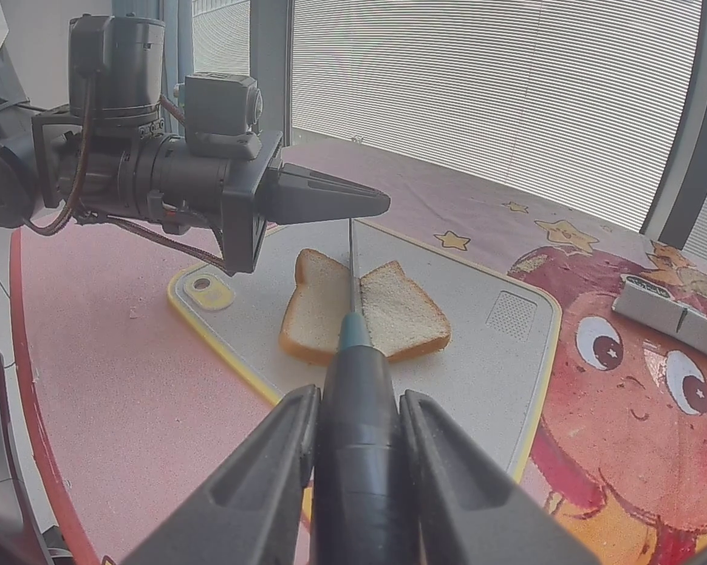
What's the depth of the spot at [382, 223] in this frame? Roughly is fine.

Looks like 33 cm.

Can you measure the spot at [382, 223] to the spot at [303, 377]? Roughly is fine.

approx 20 cm

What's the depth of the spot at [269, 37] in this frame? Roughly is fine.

I'd estimate 102 cm.

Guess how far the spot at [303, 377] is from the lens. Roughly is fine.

I'd estimate 18 cm.

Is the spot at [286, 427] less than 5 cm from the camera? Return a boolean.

false

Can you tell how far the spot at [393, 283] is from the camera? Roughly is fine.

Roughly 22 cm from the viewpoint.

